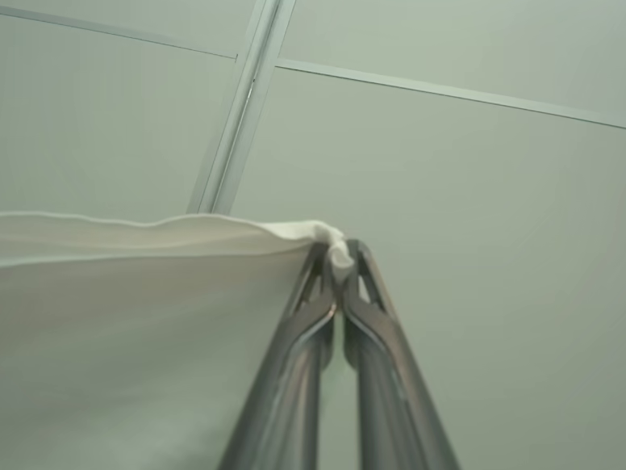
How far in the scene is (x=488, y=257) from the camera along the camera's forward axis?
0.624m

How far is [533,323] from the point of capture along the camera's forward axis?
0.597 metres

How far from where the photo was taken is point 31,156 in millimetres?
732

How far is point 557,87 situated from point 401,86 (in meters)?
0.275

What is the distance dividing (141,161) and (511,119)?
2.145ft

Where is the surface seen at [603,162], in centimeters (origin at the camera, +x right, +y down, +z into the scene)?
(49.5, -12.3, 62.7)

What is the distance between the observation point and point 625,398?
56.3cm

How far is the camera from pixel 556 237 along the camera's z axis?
61.6 centimetres

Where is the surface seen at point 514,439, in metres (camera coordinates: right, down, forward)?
(0.302, 0.308, 0.571)

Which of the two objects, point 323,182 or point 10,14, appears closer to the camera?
point 323,182

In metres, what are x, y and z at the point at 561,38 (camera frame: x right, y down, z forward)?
(0.452, -0.359, 0.674)

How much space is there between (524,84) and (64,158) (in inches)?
32.48

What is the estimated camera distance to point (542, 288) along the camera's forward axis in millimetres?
606

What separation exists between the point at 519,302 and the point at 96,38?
90.1 cm

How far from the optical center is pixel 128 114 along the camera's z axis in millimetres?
745

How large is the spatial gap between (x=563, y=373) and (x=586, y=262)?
180mm

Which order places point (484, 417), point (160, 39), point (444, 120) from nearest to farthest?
1. point (484, 417)
2. point (444, 120)
3. point (160, 39)

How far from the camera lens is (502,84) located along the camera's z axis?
0.669 metres

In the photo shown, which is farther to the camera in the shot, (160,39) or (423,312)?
(160,39)

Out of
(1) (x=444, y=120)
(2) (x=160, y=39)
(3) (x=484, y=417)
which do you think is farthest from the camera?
(2) (x=160, y=39)

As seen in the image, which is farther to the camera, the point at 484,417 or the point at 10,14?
the point at 10,14

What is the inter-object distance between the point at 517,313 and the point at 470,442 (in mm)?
207

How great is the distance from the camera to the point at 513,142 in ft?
2.138
